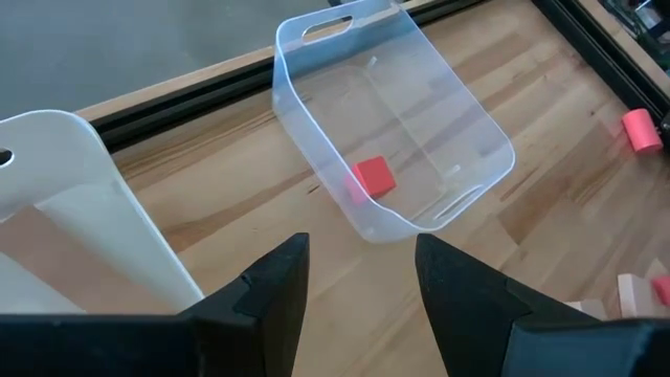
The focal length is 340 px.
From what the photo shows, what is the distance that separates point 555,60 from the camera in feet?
1.731

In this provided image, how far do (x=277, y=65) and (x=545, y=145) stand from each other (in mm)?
364

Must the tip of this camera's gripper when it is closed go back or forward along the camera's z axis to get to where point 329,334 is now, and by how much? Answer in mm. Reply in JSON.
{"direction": "forward", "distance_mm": 155}

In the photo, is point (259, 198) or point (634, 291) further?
point (634, 291)

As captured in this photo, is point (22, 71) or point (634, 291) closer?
point (634, 291)

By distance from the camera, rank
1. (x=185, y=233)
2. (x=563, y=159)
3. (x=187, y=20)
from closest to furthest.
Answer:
(x=185, y=233)
(x=563, y=159)
(x=187, y=20)

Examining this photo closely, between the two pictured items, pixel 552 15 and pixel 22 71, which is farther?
pixel 22 71

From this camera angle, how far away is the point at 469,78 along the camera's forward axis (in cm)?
44.0

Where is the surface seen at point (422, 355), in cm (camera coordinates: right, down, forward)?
(7.1, 13.7, 28.2)

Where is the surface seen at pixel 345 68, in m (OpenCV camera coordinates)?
(0.010, -0.135, 0.372)

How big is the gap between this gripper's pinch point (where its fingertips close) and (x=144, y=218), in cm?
16.5

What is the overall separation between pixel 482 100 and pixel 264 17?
1.358 m

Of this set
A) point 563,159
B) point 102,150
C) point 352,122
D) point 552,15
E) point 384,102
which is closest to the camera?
point 102,150

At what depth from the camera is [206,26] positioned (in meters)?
1.370

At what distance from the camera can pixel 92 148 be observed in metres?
0.204

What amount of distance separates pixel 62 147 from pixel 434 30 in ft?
1.422

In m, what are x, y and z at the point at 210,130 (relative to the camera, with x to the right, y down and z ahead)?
(-0.111, -0.054, 0.298)

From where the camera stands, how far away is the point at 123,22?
4.087 ft

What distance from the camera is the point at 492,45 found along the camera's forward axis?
486mm

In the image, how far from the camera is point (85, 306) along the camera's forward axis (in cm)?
21.9

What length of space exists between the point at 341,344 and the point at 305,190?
131mm

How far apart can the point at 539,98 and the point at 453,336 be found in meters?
0.496

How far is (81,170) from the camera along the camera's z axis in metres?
0.231

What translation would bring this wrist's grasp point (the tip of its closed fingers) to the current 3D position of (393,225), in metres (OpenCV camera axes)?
(0.032, 0.006, 0.144)

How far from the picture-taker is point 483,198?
14.58 inches

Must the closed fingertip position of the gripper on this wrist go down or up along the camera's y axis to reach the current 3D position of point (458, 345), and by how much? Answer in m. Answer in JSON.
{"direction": "down", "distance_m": 0.018}

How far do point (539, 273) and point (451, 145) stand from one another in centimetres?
16.5
